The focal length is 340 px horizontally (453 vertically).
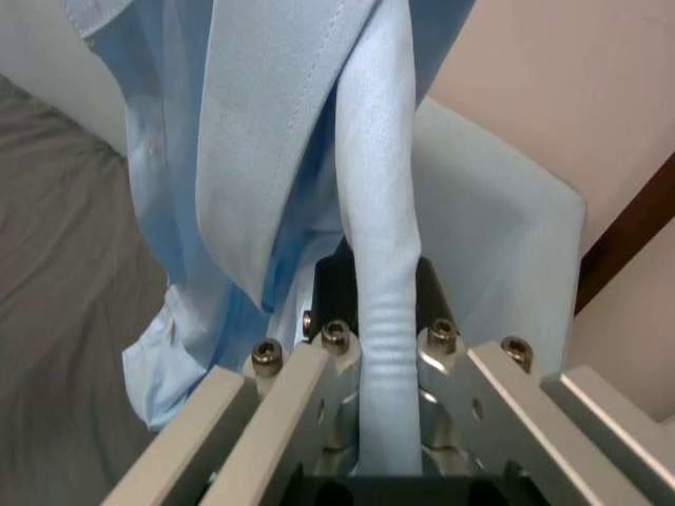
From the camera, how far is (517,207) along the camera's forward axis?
60.1cm

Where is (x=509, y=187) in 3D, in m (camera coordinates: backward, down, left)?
(-0.611, -0.091, -0.314)

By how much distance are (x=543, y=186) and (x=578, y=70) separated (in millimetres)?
150

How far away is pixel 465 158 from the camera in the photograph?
0.63m

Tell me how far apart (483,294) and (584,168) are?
25.4cm

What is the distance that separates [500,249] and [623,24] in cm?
30.6

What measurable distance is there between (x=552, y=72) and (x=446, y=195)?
230mm

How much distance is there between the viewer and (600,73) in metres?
0.56

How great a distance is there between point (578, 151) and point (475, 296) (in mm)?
270

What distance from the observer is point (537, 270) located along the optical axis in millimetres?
559

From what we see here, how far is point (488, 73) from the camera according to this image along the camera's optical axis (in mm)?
626

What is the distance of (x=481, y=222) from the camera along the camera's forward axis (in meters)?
0.62

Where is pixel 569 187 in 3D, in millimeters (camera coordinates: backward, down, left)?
(-648, -97, -446)

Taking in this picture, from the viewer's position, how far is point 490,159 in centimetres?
62.7

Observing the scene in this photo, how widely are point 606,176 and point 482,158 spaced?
22.9cm

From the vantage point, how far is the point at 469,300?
677mm

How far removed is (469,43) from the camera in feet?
2.02

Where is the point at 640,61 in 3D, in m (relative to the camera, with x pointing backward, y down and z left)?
(-0.528, -0.224, -0.474)
